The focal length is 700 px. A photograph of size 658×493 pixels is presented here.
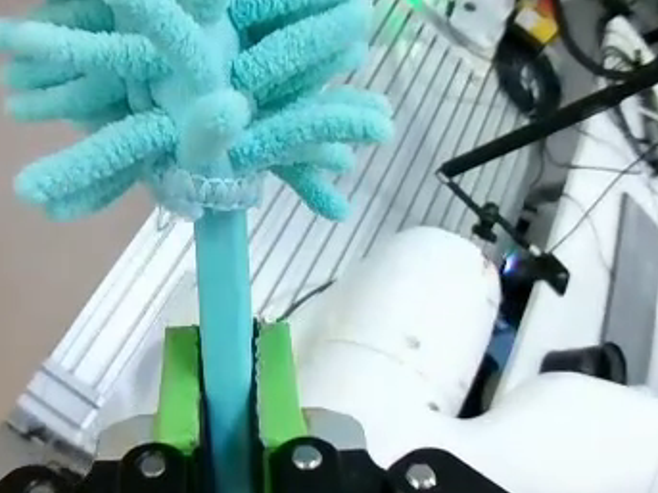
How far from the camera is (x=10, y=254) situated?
0.543m

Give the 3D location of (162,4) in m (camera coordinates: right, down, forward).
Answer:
(-0.023, -0.034, 0.092)

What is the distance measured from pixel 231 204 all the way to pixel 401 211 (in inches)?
34.86

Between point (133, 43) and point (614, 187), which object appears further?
point (614, 187)

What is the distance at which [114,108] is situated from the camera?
4.23 inches

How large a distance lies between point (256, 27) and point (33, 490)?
0.080m

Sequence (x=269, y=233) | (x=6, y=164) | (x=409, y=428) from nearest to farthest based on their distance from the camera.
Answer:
1. (x=409, y=428)
2. (x=6, y=164)
3. (x=269, y=233)

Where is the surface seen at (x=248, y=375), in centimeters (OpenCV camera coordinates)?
(-1.5, 2.4, 12.9)

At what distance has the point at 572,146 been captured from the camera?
44.53 inches

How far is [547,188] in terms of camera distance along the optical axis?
110.2 cm

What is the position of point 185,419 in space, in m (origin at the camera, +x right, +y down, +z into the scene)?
(-0.025, 0.031, 0.119)

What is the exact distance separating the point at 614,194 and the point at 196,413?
3.753 ft

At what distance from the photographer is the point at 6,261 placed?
541 mm

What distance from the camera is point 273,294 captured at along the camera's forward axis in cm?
84.4

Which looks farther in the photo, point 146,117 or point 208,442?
point 208,442

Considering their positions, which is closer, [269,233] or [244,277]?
[244,277]

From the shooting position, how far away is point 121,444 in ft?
0.376

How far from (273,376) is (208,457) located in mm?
20

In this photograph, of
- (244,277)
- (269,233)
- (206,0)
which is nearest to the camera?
(206,0)

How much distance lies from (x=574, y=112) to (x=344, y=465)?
2.291ft

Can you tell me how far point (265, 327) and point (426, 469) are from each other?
49mm

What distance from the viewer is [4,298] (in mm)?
534

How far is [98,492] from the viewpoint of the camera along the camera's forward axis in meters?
0.100
